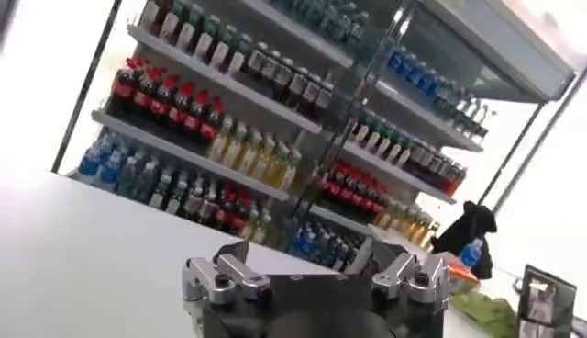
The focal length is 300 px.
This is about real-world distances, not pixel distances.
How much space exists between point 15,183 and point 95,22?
1.525 metres

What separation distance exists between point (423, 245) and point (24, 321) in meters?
1.797

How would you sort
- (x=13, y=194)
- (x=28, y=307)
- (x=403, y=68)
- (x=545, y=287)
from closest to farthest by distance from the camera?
(x=28, y=307) < (x=13, y=194) < (x=545, y=287) < (x=403, y=68)

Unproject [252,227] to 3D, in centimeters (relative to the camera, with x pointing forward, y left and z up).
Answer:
(146.2, 20.1, -26.1)

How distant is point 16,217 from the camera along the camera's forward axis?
15.64 inches

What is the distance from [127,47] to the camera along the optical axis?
1439mm

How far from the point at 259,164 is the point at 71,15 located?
1271 millimetres

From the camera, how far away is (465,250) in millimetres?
1245

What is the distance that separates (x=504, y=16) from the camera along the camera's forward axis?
135.8cm

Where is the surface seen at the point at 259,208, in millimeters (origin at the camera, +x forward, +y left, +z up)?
(1556, 181, -179)

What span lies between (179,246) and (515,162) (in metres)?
2.971

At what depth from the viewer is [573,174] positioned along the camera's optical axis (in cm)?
263.1

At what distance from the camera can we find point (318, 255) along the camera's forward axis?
159.6cm

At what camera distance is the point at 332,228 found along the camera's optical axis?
173.5 cm

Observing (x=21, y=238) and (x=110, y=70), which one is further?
(x=110, y=70)

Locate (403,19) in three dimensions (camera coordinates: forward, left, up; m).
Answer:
(1.260, -0.456, 0.642)

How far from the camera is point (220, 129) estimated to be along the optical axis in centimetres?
132.1

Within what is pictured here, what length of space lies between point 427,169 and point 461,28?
0.723 metres

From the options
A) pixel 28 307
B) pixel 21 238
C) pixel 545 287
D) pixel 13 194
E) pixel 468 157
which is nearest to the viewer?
pixel 28 307

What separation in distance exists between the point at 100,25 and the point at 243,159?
1101 millimetres

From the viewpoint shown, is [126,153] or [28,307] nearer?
[28,307]

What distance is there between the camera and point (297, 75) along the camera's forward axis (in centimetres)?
137.6

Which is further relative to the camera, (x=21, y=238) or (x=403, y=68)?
(x=403, y=68)
